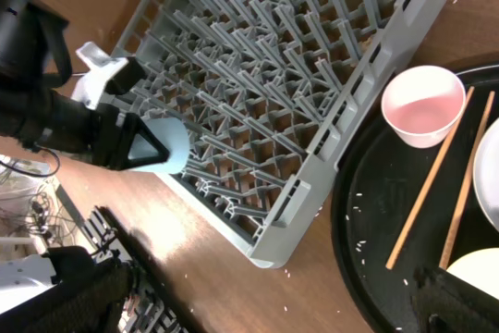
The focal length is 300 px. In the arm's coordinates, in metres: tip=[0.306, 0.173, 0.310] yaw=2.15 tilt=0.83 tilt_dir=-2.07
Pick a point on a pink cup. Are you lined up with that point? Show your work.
Pink cup: at (424, 104)
Where the gripper would land if it went straight down: (385, 259)
Gap right in the image ≈ 0.065 m
Gap up in the image ≈ 0.163 m
Image right, in the arm's axes = (cos(yaw), sin(yaw)) = (cos(2.15), sin(2.15)) = (-0.547, 0.837)
Image up, in the arm's axes = (-sin(yaw), cos(yaw)) = (-0.837, -0.547)
Move = gap right × image right + gap up × image up = 0.065 × (-0.547, 0.837) + 0.163 × (-0.837, -0.547) = (-0.172, -0.035) m
Goal = tip + move = (0.306, 0.173) + (-0.172, -0.035) = (0.134, 0.138) m
Length of the move = √((-0.172)² + (-0.035)²) = 0.176 m
Lined up (within 0.02 m)? 0.176 ≥ 0.02, so no
